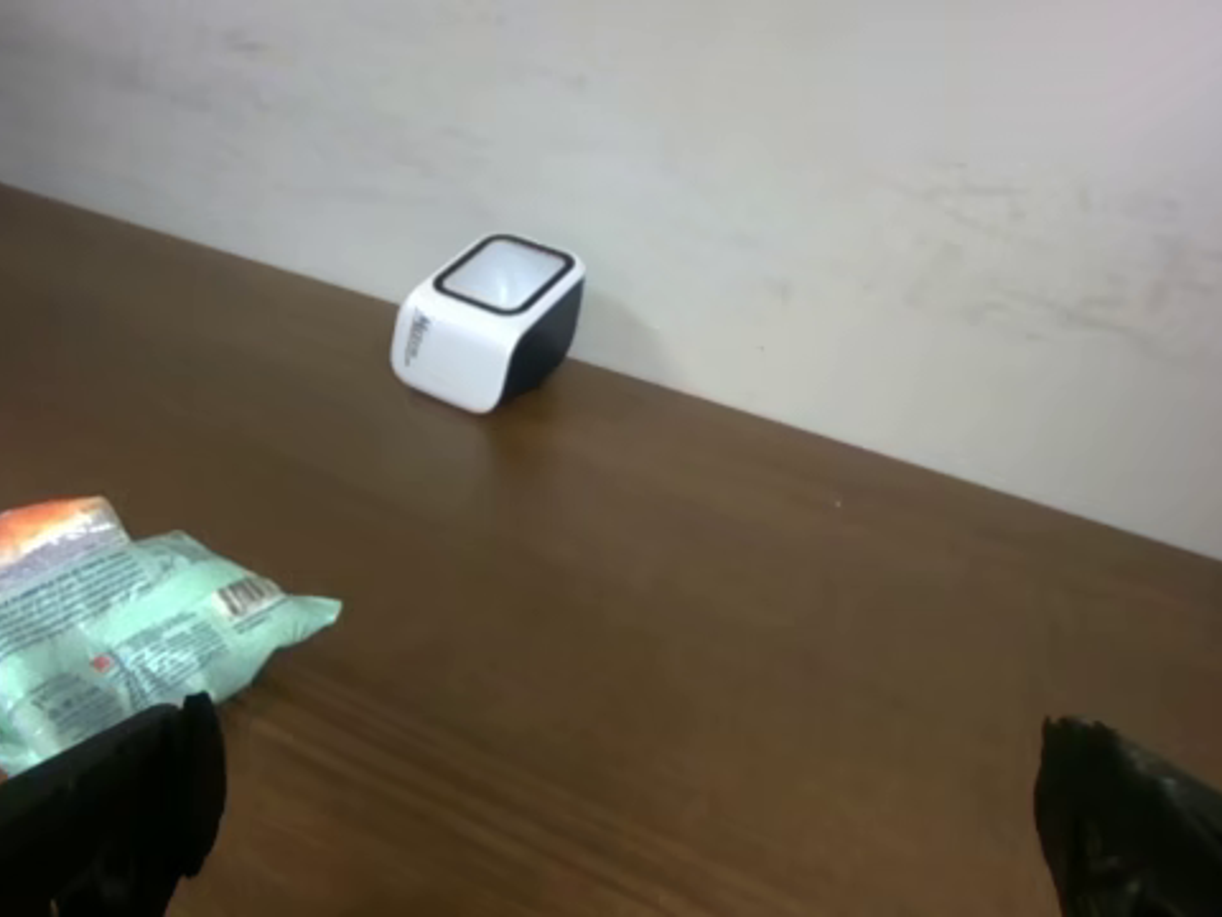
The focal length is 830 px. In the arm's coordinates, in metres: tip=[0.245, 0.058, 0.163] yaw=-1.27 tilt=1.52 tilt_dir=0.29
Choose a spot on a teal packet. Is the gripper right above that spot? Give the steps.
Teal packet: at (146, 625)
Where the gripper would land: below the picture
Offset right in the picture ≈ -0.137 m
Offset up in the picture ≈ 0.149 m
Picture right, in the arm's axes = (cos(yaw), sin(yaw)) = (cos(-1.27), sin(-1.27)) = (0.296, -0.955)
Picture up, in the arm's axes = (-sin(yaw), cos(yaw)) = (0.955, 0.296)
Move = offset right × picture right + offset up × picture up = -0.137 × (0.296, -0.955) + 0.149 × (0.955, 0.296) = (0.102, 0.175) m
Goal = tip + move = (0.245, 0.058) + (0.102, 0.175) = (0.347, 0.233) m
Distance to move = √(0.102² + 0.175²) = 0.203 m
Lined up (within 0.02 m)? 0.203 ≥ 0.02, so no
